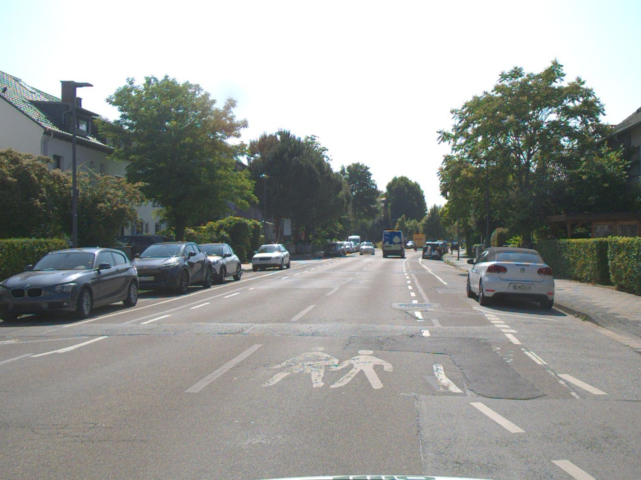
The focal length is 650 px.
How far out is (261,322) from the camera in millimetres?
11900

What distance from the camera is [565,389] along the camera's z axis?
650cm

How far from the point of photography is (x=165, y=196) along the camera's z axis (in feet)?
118

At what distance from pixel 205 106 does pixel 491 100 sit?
15.7m

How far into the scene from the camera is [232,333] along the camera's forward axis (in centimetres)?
1062

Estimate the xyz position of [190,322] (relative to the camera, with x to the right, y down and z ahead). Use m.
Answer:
(-2.44, 1.46, 12.24)

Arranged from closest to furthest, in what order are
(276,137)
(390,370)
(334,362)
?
(390,370), (334,362), (276,137)

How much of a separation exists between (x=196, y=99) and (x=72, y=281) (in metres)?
24.1

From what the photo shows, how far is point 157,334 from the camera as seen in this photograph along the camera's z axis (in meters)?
10.9

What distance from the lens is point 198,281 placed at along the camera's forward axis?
21.8m

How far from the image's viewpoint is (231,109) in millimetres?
38189

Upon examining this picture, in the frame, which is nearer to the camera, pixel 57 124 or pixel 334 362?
pixel 334 362

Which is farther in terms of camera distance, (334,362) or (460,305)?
(460,305)

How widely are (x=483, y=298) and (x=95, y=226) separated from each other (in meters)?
16.6

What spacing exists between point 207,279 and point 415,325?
481 inches

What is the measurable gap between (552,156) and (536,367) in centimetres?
2774

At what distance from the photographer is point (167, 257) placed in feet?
66.2

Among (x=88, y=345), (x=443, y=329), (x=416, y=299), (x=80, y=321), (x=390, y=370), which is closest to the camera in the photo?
(x=390, y=370)

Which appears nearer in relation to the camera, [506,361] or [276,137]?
[506,361]

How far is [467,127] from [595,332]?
984 inches

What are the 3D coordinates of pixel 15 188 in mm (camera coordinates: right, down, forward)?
(-11019, -1788, 23868)

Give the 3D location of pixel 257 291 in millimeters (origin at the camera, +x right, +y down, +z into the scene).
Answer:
(-1962, 1529, 20249)

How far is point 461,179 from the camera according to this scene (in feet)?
110
